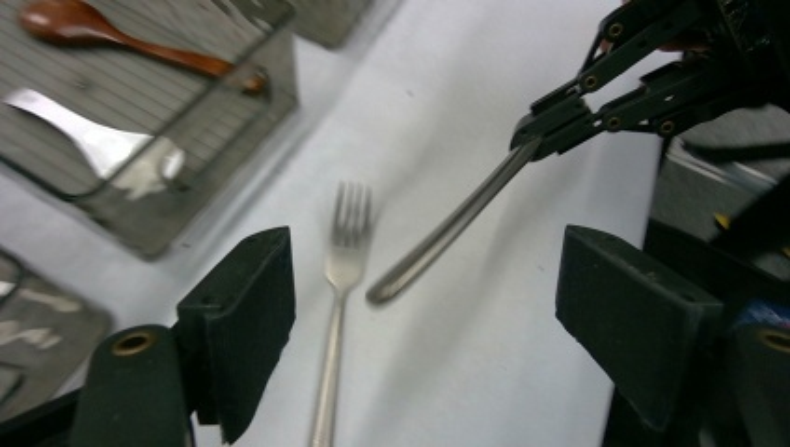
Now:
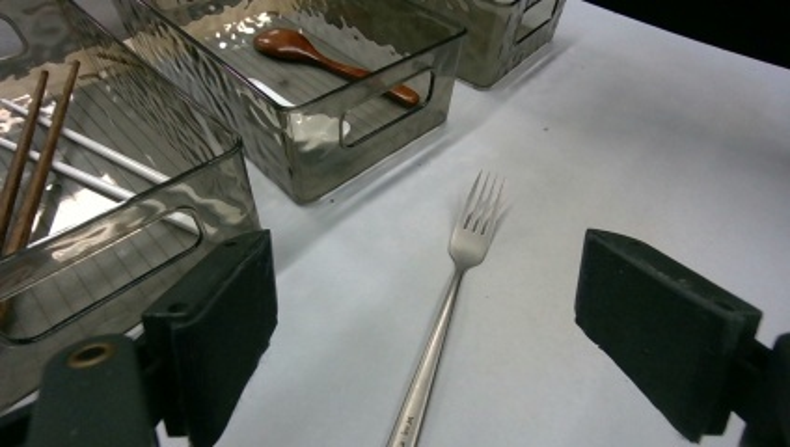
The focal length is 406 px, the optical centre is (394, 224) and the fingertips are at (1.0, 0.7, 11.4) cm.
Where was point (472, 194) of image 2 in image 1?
[339, 206]
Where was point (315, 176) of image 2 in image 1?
[158, 216]
